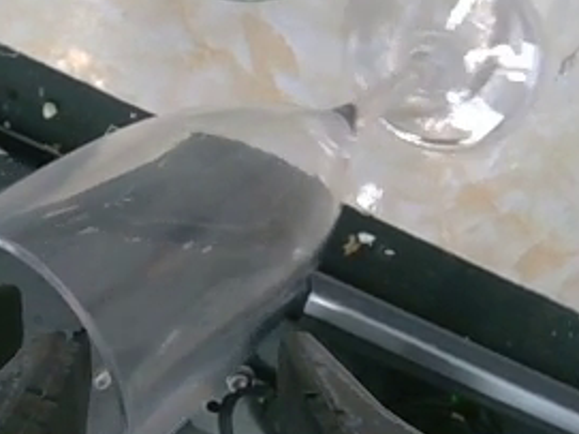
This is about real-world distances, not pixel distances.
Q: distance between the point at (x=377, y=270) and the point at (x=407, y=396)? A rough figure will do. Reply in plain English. Straight line: 5cm.
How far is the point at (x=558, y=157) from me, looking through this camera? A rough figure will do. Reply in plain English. Its depth is about 35cm.
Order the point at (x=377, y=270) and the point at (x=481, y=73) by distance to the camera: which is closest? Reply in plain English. The point at (x=481, y=73) is the nearer one.
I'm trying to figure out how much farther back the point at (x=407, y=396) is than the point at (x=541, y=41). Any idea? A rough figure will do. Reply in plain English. 5cm farther.
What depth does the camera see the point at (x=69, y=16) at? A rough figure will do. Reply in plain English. 34cm.
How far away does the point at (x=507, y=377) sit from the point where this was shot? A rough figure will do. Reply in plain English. Approximately 40cm.
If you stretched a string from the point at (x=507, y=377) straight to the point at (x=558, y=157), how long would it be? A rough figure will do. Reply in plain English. Roughly 10cm in a straight line.
